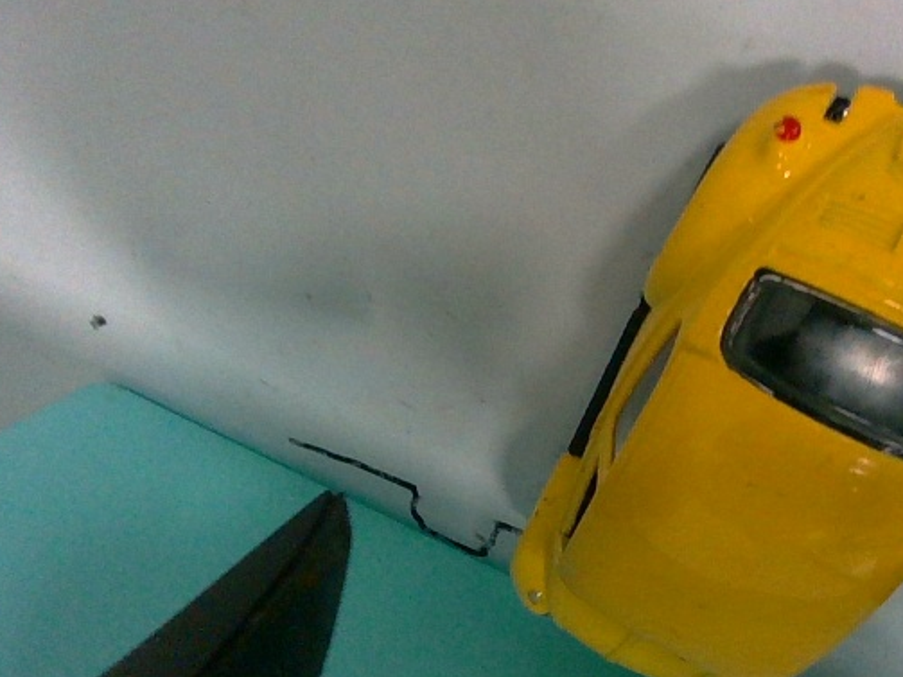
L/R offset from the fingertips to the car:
right 1.9 centimetres
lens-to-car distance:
7.3 centimetres
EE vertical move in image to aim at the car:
up
